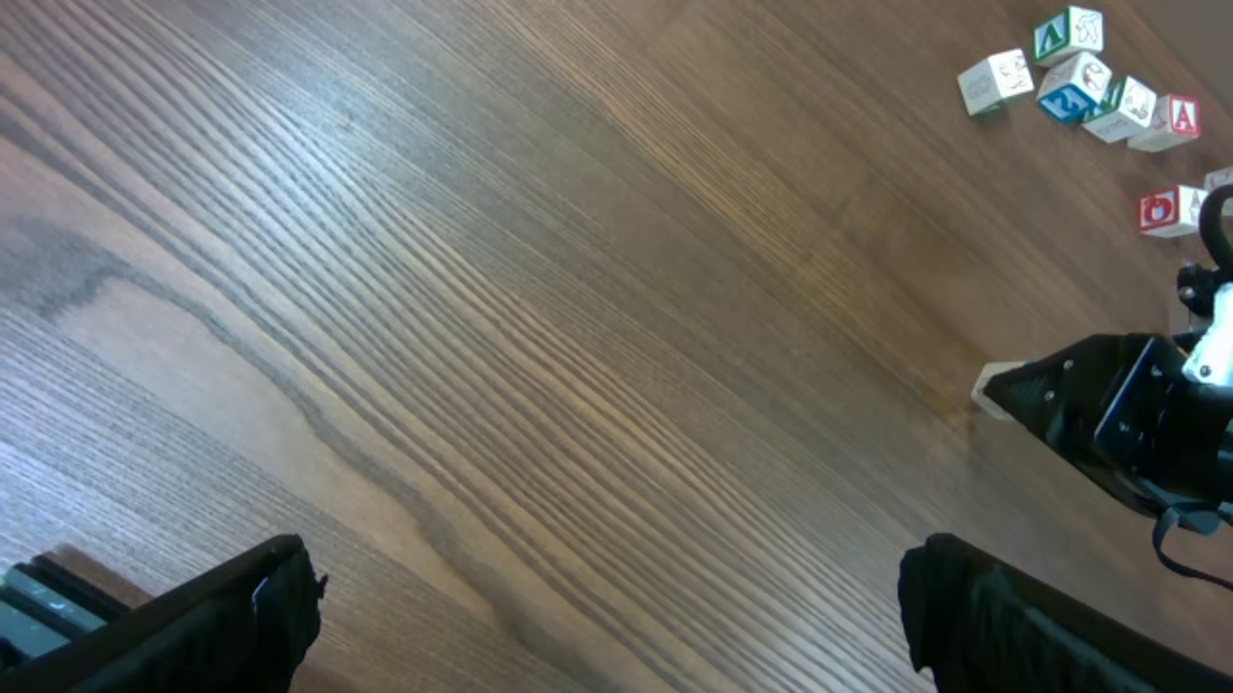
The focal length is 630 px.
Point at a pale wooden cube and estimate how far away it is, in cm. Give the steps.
Pixel: (1170, 131)
Endpoints: (1163, 97), (1163, 149)
Span in pixels = 149 - 97 = 52 px
Physical span ≈ 3.9 cm
Distance from the camera = focal length * physical span / span in pixels = 630 * 3.9 / 52 = 47.2 cm
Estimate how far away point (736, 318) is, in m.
0.39
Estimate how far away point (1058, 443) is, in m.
0.33
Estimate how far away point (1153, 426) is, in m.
0.30
